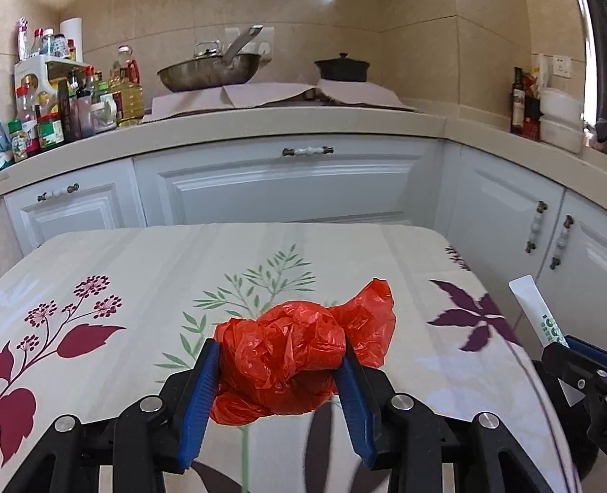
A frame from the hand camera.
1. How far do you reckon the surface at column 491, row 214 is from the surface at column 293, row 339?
It's about 74.6 cm.
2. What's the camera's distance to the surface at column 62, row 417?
About 5.3 cm from the camera.
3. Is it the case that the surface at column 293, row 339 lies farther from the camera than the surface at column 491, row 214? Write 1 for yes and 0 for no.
0
